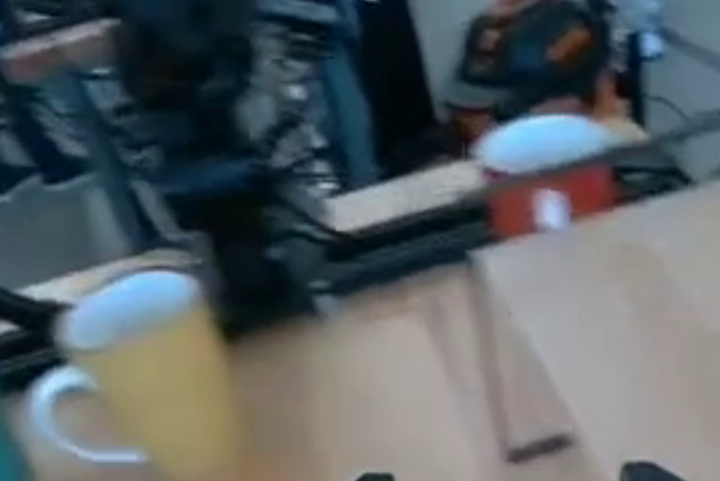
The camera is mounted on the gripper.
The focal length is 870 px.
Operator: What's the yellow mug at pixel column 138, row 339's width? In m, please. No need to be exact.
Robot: around 0.11 m
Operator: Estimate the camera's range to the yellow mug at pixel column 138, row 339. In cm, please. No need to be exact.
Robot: around 52 cm
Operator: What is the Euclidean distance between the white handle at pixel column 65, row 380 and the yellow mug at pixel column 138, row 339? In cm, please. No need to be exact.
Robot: around 5 cm
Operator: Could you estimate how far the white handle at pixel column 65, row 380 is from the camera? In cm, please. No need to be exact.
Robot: around 53 cm
